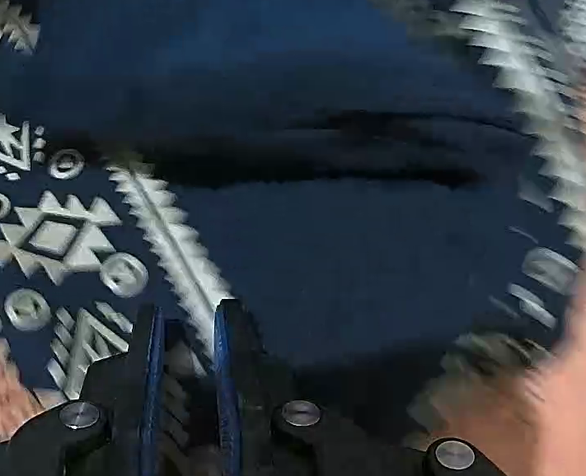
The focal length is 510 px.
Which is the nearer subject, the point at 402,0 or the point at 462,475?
the point at 462,475

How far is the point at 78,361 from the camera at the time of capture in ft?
0.382

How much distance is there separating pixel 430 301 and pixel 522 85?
0.063 meters

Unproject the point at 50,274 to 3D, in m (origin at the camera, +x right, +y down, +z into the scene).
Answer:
(-0.065, 0.011, 0.126)

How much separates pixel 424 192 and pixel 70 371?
101 mm

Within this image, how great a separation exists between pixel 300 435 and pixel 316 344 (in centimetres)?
4.3

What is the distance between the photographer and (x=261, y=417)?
0.079m

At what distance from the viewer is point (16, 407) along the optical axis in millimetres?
116

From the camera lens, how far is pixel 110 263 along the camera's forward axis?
0.126 m

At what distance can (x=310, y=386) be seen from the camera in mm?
115

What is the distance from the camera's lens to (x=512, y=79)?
125mm

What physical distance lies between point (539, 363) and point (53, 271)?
0.138 metres

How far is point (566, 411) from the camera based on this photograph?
0.125 metres

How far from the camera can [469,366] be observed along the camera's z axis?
0.124 metres

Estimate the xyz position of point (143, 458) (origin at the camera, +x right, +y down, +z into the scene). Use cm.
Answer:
(-2.0, 3.3, 6.7)

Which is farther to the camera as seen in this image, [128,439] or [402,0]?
[402,0]

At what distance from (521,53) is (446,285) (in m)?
0.066

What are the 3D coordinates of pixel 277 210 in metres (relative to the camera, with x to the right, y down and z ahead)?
(-0.004, -0.007, 0.132)

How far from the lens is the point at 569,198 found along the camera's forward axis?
12.2 cm

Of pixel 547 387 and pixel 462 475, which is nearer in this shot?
pixel 462 475

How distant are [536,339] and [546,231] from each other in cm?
2.8
